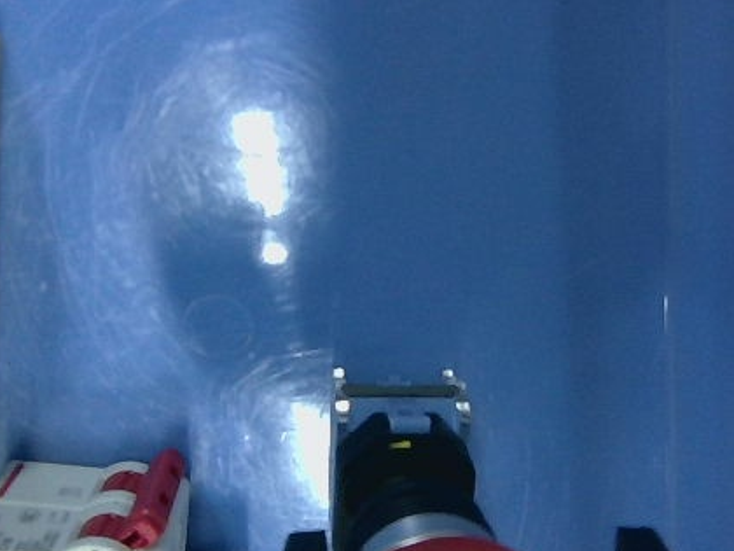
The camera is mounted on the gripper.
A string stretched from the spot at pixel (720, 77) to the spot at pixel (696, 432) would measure 9 cm.
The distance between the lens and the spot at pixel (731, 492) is 19 cm.
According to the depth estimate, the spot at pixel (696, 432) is 20 cm from the camera.
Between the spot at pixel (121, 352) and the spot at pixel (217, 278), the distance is 3 cm.
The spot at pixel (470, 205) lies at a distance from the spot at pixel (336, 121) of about 4 cm.
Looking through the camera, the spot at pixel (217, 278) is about 19 cm away.
